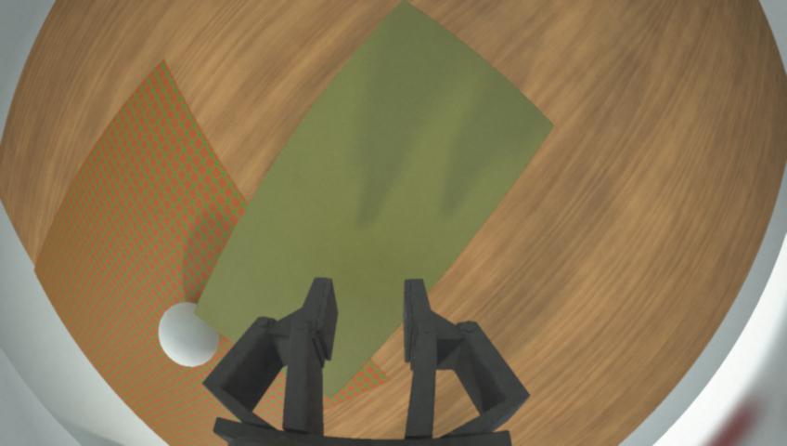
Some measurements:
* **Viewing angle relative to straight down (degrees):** 13
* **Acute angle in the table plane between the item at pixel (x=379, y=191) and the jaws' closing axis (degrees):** 53
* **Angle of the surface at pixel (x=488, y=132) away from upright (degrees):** 90
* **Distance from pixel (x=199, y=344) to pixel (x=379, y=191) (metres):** 0.191
